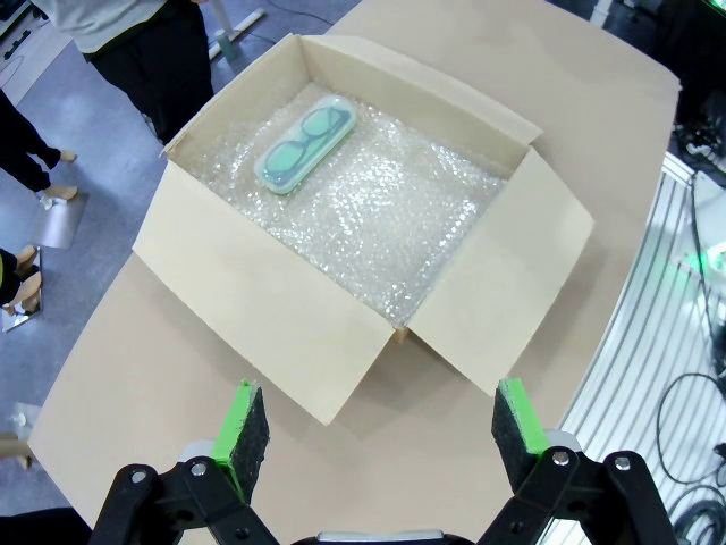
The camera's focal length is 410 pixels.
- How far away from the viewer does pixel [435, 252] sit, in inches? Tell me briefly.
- I'd estimate 19.0 in.
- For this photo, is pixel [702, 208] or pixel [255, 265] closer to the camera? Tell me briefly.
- Going with pixel [255, 265].
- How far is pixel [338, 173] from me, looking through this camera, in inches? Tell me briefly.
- It's 20.9 in away.
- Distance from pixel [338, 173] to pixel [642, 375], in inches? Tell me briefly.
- Approximately 23.1 in.
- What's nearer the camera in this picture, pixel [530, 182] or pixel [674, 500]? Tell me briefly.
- Pixel [530, 182] is the nearer one.
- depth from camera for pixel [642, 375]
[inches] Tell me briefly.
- 22.3 in, roughly.
